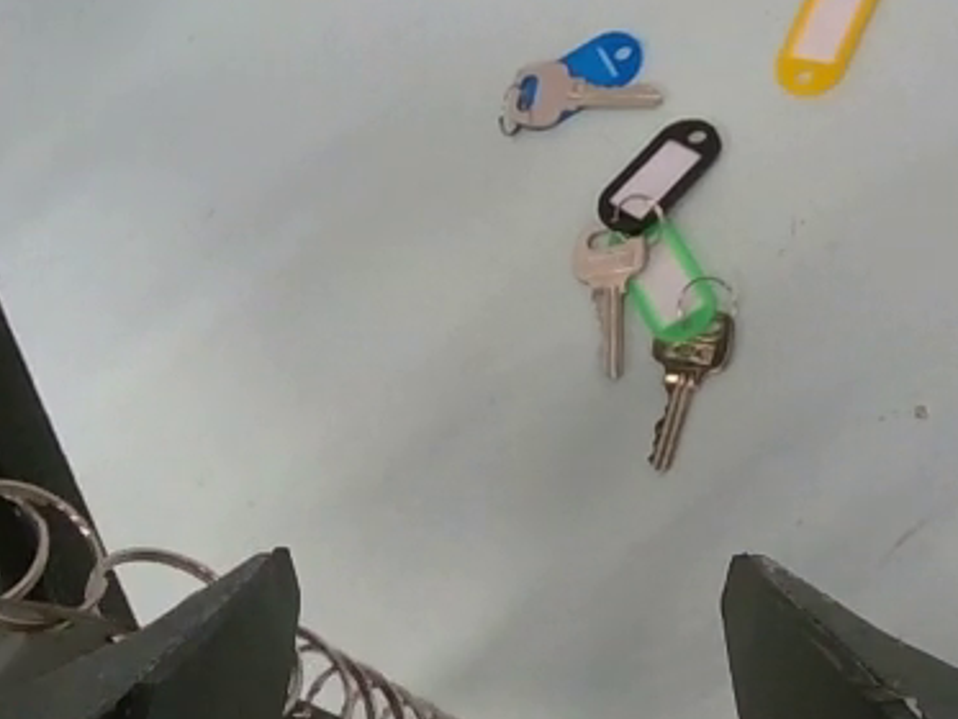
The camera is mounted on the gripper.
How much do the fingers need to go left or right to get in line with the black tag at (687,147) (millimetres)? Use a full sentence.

The arm's lateral step to align the jaws with the black tag at (687,147) is 56 mm to the right.

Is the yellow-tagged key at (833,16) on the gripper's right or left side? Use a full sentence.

In this image, the yellow-tagged key at (833,16) sits on the gripper's right.

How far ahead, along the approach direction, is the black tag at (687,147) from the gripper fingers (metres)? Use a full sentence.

Counting only the direction the gripper points, the black tag at (687,147) is ahead of the jaw tips by 0.201 m.

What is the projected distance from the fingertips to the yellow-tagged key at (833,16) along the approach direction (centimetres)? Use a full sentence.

Depth-wise, along the approach, the yellow-tagged key at (833,16) lies in front of the fingers by 23.2 cm.

